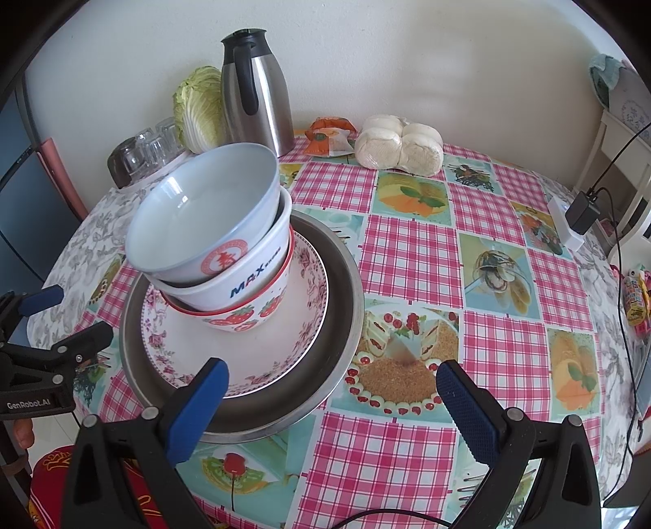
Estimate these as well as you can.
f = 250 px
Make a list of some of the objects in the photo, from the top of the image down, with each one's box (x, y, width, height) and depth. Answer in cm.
white steamed bun pack: [355, 115, 88, 61], 34.0 cm
orange plastic packet: [303, 117, 53, 40], 39.1 cm
clear glass cup: [155, 117, 28, 44], 44.6 cm
clear glass cup: [135, 127, 20, 16], 47.2 cm
clear glass cup: [141, 134, 30, 38], 43.5 cm
white bowl: [126, 143, 154, 143], 15.7 cm
white bowl: [145, 188, 147, 124], 14.4 cm
round metal tray: [120, 212, 244, 232], 15.7 cm
white bowl: [161, 230, 136, 102], 16.7 cm
white floral plate: [141, 233, 187, 165], 19.7 cm

